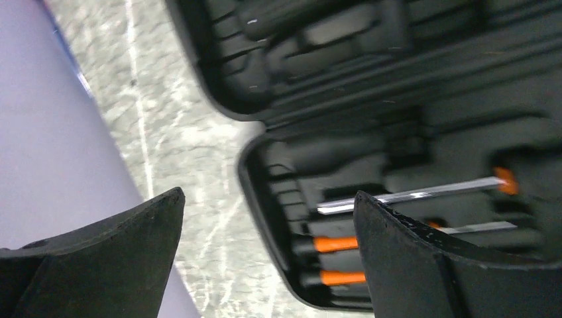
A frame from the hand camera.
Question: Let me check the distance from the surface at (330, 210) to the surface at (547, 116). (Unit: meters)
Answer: It's about 0.121 m.

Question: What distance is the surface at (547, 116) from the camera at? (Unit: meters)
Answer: Roughly 0.133 m from the viewpoint.

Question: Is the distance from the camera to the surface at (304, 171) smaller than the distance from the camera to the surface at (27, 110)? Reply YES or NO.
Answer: YES

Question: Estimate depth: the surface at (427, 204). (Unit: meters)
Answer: It's about 0.167 m away.

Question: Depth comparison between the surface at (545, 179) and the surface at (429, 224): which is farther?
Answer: The surface at (429, 224) is deeper.

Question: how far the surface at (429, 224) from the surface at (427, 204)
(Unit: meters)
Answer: About 0.014 m apart.

